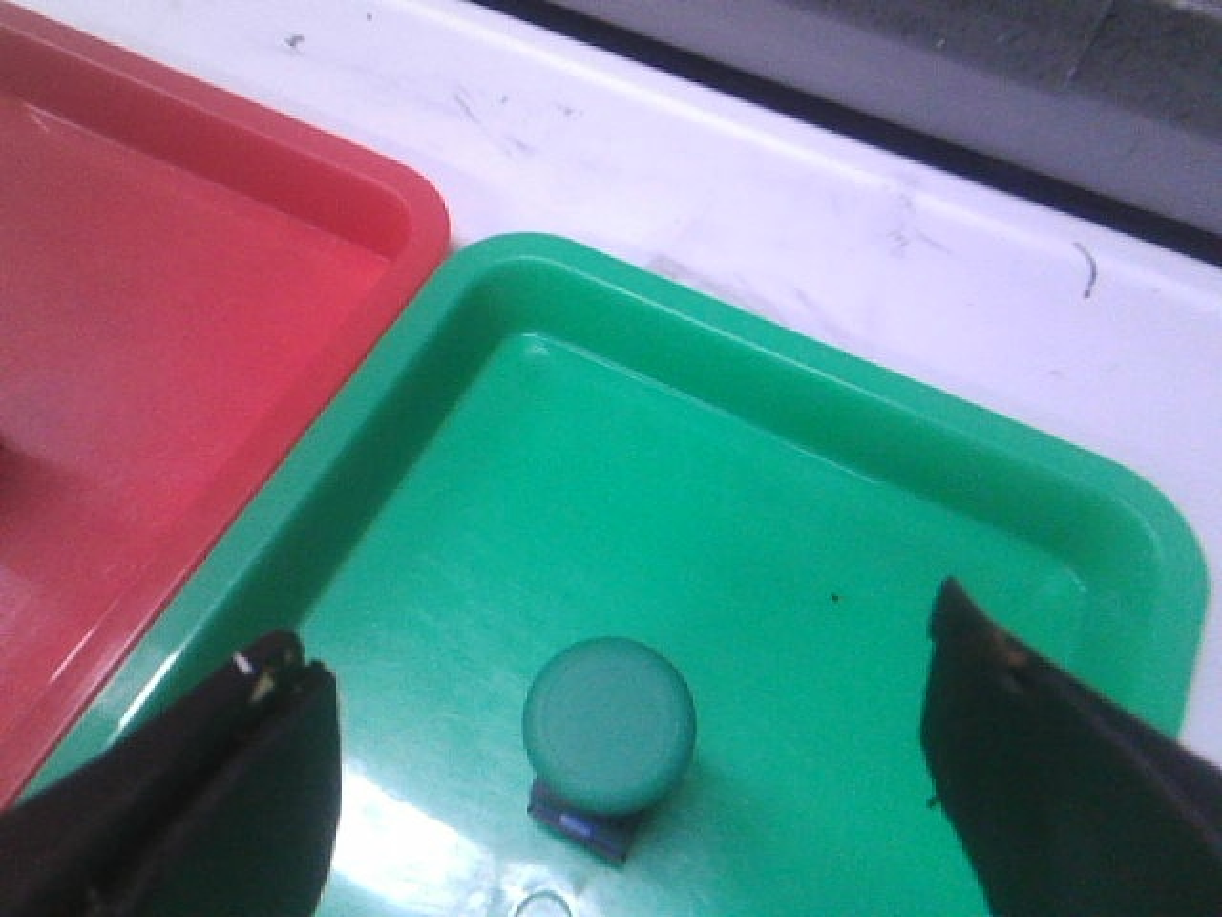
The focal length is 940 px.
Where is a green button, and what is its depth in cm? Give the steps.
Pixel: (608, 717)
Edge pixels: (609, 639), (609, 814)
Size in pixels = 814 - 639 = 175 px
True size ≈ 3.7 cm
Distance = focal length * true size / size in pixels = 940 * 3.7 / 175 = 19.9 cm
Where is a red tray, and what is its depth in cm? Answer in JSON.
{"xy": [210, 256], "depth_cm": 36.1}
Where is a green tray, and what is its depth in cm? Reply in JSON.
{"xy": [579, 449], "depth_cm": 32.4}
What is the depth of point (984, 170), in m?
0.39
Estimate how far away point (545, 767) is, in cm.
20.2
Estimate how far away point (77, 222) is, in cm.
36.7
